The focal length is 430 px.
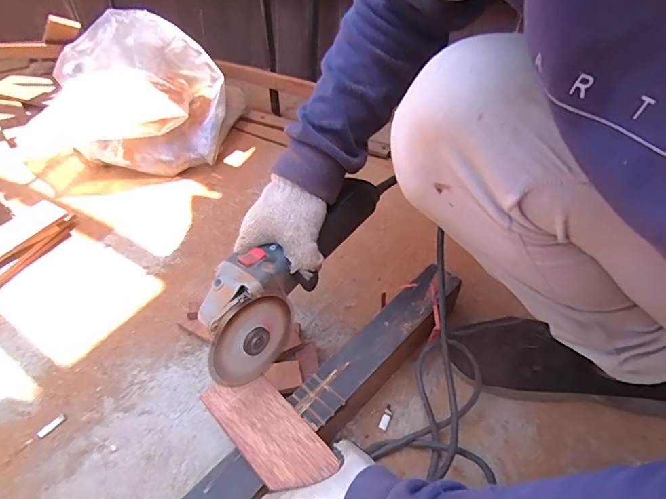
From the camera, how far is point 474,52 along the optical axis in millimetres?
291

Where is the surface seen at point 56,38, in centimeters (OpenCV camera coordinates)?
(-66.5, -50.3, 100.6)

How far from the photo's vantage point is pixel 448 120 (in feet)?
0.945

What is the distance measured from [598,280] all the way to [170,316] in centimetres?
51.4

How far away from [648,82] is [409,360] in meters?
0.411

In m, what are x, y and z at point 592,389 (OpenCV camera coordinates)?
(0.286, 0.157, 0.501)

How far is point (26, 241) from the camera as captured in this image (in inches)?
26.11

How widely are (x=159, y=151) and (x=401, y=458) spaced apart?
28.06 inches

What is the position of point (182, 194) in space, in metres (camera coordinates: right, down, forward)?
(-0.287, -0.104, 0.808)

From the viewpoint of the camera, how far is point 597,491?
213 millimetres

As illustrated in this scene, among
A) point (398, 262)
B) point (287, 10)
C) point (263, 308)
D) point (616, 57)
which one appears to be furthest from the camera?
point (287, 10)

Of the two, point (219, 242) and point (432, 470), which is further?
point (219, 242)

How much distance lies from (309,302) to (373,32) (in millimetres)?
351

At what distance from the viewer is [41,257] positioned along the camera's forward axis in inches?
26.90

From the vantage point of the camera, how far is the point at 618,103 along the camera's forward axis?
22.0cm

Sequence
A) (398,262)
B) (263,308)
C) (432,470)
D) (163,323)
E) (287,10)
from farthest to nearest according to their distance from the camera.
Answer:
(287,10) > (398,262) > (163,323) > (432,470) > (263,308)

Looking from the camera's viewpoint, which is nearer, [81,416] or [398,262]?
[81,416]

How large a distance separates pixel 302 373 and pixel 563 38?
0.425m

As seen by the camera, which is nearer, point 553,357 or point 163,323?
point 553,357

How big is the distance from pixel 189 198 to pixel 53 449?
470mm

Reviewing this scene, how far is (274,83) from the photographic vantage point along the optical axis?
0.935 metres

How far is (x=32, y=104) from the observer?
40.92 inches

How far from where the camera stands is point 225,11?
114.3 cm
